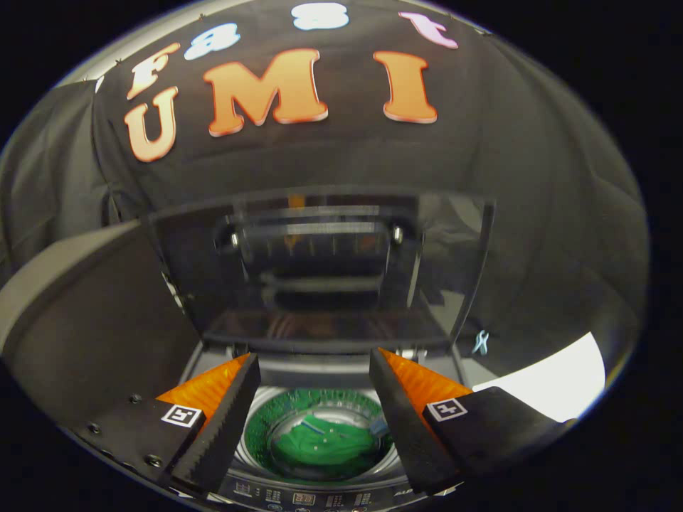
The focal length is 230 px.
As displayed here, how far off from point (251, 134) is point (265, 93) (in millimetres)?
162

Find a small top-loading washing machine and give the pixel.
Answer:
(321, 374)

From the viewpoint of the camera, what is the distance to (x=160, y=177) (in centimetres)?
67.0

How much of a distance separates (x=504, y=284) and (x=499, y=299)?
0.095 meters

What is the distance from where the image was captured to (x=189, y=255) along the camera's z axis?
225 millimetres

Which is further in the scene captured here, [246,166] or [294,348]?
[246,166]

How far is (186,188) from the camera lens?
0.694 m

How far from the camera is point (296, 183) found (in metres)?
0.663

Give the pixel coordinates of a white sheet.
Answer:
(553, 388)

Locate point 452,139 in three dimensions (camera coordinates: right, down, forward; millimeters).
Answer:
(343, -397, 552)

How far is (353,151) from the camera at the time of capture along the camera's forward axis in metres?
0.598

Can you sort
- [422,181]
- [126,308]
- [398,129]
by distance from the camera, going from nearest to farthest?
[126,308], [398,129], [422,181]

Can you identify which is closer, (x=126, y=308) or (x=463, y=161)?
(x=126, y=308)

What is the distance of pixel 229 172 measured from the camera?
2.134 feet

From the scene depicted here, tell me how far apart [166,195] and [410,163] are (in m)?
0.910

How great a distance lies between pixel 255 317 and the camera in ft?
0.849

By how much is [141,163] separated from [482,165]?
1274 millimetres

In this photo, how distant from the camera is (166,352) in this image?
22.2 cm

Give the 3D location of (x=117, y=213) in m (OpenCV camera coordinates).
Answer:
(-1.052, -0.258, 0.707)
